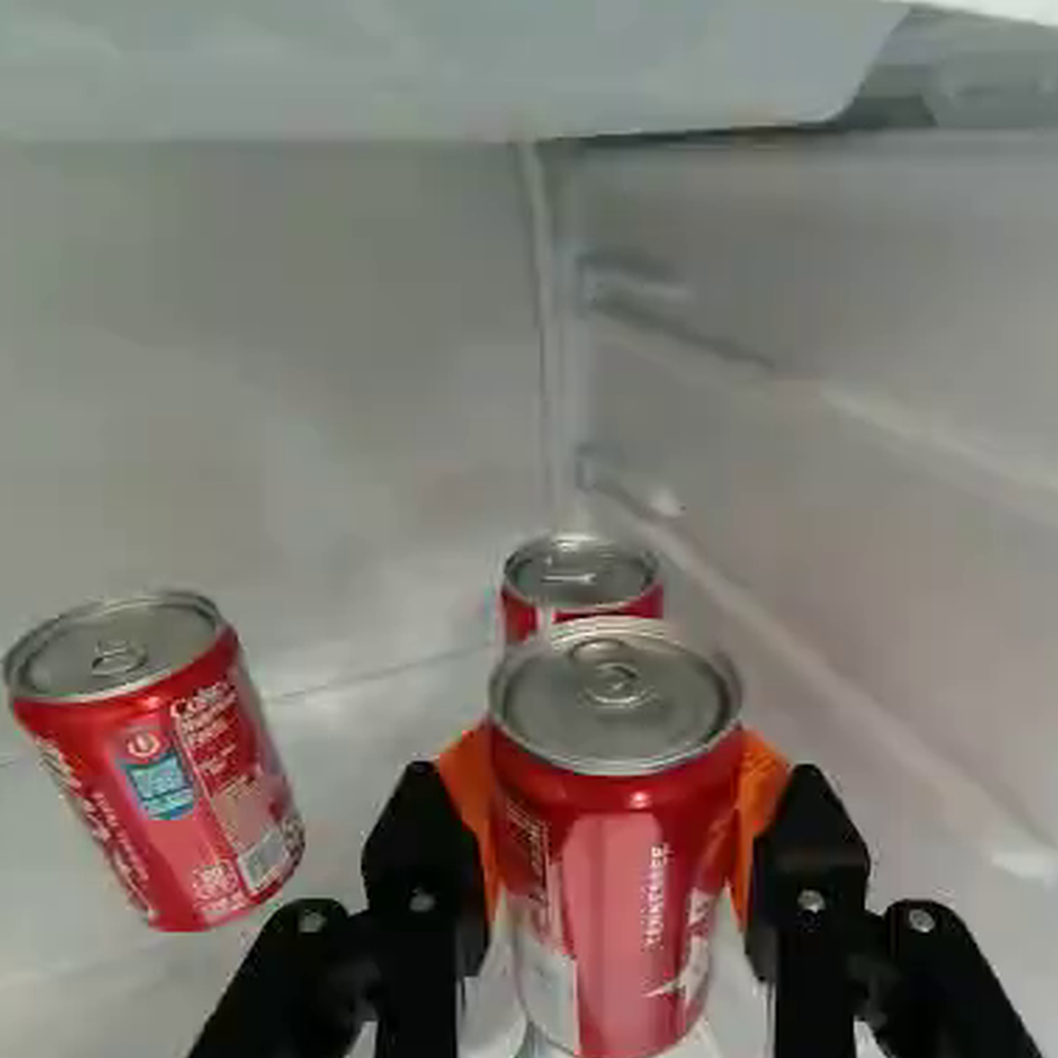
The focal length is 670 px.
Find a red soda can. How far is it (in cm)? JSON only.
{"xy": [561, 580], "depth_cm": 23.0}
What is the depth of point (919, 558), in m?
0.18
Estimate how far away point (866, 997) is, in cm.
11.7
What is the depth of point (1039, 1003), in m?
0.18
